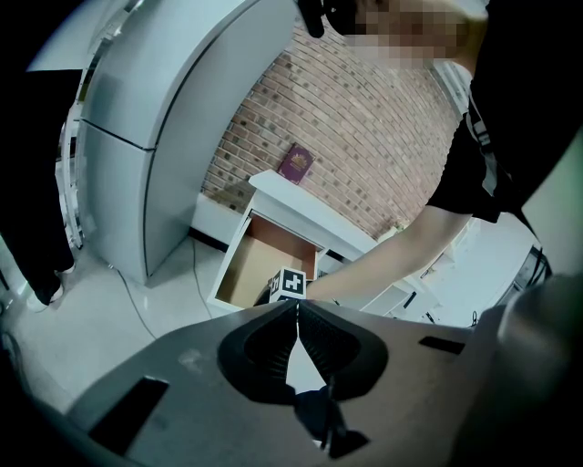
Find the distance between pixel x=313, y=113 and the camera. Pixel x=313, y=113 appears at a camera distance of 26.6 in.
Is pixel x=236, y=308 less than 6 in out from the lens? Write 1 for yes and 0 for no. 0
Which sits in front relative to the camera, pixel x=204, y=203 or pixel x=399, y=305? Out of pixel x=204, y=203 and pixel x=399, y=305, closest to the camera is pixel x=204, y=203.
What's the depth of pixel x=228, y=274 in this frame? Pixel x=228, y=274 appears at a camera distance of 15.9 in.
